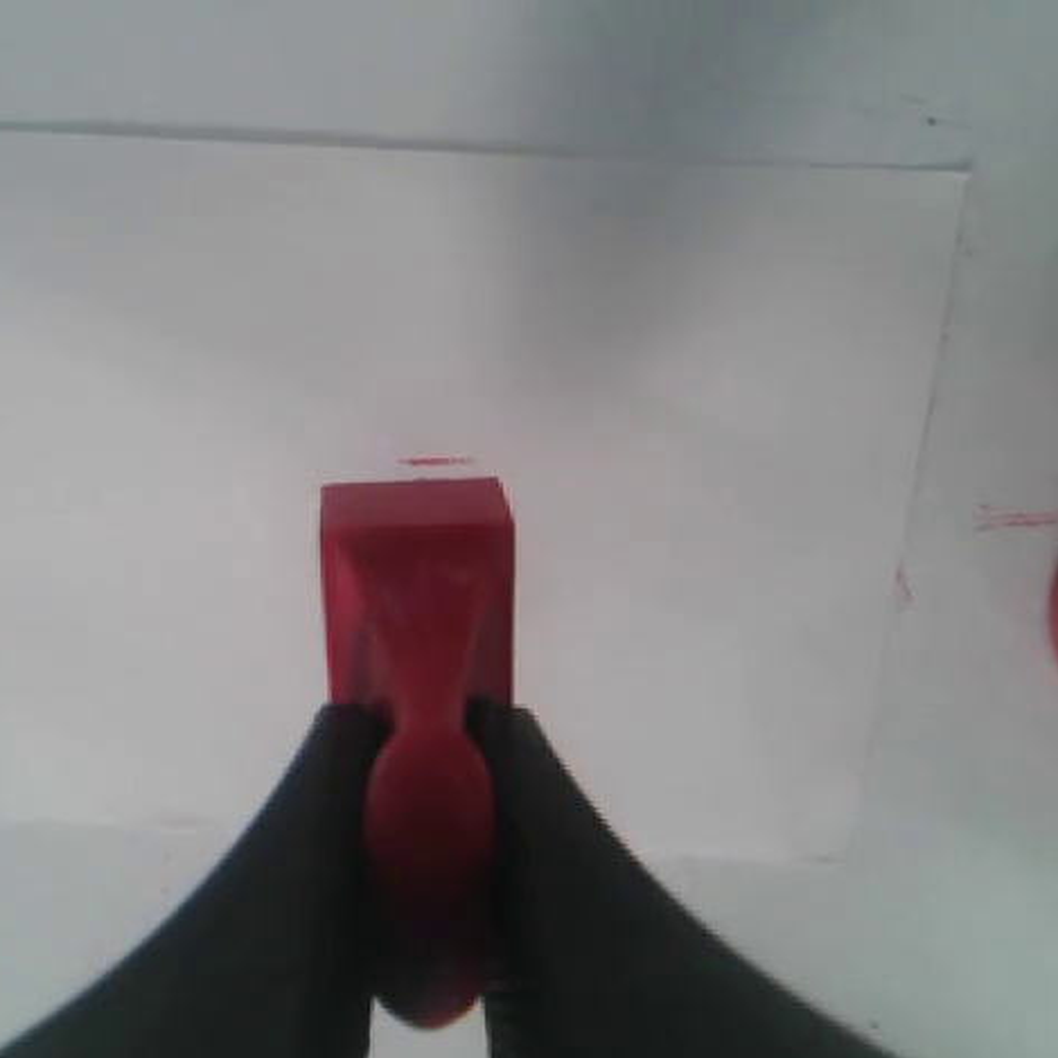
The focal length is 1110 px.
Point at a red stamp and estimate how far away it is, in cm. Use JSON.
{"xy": [413, 553], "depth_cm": 10.9}
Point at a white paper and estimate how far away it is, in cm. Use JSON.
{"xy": [100, 452], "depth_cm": 16.6}
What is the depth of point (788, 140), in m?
0.151
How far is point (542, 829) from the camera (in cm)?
8.9
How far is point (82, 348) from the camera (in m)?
0.162
